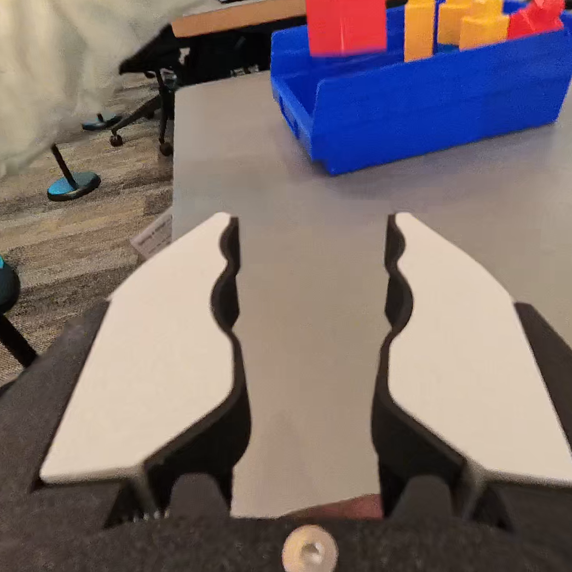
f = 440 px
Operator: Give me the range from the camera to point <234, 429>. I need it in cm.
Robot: About 7.5 centimetres
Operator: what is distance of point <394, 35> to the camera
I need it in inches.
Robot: About 21.4 inches
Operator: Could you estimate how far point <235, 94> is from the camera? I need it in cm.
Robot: About 67.3 centimetres
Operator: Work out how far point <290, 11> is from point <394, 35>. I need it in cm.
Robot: About 26.1 centimetres
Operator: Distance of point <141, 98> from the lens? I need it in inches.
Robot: About 119.9 inches
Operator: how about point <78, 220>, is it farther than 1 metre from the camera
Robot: Yes
